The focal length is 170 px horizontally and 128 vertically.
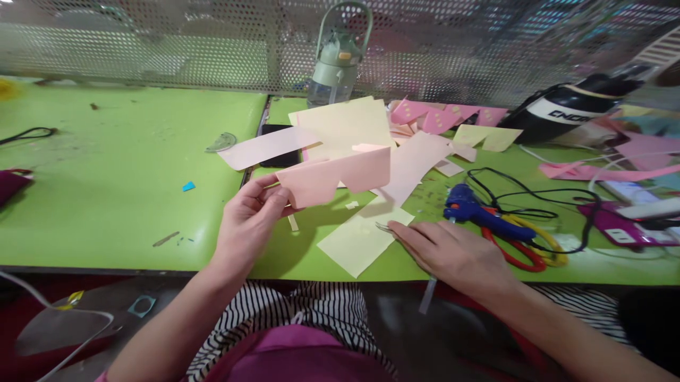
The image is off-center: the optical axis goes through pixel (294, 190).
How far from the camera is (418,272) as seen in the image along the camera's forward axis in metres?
0.230

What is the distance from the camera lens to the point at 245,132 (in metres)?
0.378

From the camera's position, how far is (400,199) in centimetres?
29.7

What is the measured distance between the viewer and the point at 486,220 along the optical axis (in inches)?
10.75

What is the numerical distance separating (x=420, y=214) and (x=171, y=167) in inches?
17.80

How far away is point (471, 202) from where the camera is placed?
0.282 metres

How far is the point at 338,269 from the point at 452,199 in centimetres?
25.4

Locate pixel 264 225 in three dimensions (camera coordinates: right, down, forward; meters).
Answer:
(-0.028, 0.044, 0.159)

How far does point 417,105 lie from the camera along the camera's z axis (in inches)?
14.98

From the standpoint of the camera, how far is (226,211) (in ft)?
0.555

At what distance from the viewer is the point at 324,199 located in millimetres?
199

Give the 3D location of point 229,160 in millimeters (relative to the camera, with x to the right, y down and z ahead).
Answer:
(-124, -75, 321)

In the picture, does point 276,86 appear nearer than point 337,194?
No

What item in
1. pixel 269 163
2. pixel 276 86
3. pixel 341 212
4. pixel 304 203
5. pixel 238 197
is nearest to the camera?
pixel 238 197

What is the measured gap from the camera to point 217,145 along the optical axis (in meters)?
0.346

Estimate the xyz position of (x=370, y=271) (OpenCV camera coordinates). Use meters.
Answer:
(0.102, 0.144, 0.223)

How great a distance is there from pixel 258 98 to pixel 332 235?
1.662 feet

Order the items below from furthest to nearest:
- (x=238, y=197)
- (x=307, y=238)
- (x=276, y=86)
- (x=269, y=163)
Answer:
(x=276, y=86), (x=269, y=163), (x=307, y=238), (x=238, y=197)

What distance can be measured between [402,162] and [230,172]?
0.338m

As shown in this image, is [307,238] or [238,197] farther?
[307,238]

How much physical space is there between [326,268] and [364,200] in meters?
0.157

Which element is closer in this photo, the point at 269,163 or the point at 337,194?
the point at 337,194

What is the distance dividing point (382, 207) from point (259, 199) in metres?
0.215
